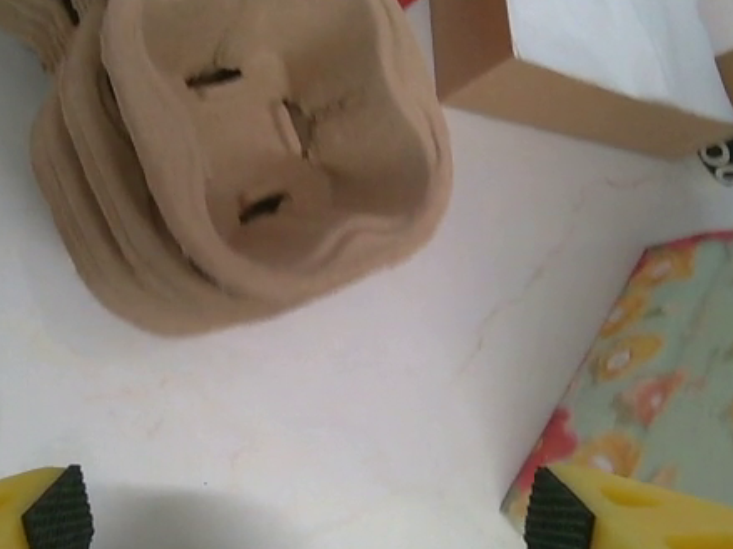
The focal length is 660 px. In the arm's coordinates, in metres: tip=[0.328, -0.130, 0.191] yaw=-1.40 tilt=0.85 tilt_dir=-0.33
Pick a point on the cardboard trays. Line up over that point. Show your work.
Cardboard trays: at (246, 105)
Where the gripper would land: (79, 462)
Error right in the image ≈ 0.034 m
Error up in the image ≈ 0.118 m
Image right, in the arm's axes = (cos(yaw), sin(yaw)) = (cos(-1.40), sin(-1.40)) = (0.170, -0.985)
Image up, in the arm's axes = (-sin(yaw), cos(yaw)) = (0.985, 0.170)
Move = error right × image right + error up × image up = 0.034 × (0.170, -0.985) + 0.118 × (0.985, 0.170) = (0.122, -0.013) m
New position = tip + move = (0.328, -0.130) + (0.122, -0.013) = (0.450, -0.143) m
Length of the move = √(0.122² + (-0.013)²) = 0.123 m
Already lined up (within 0.02 m)? 0.123 ≥ 0.02, so no
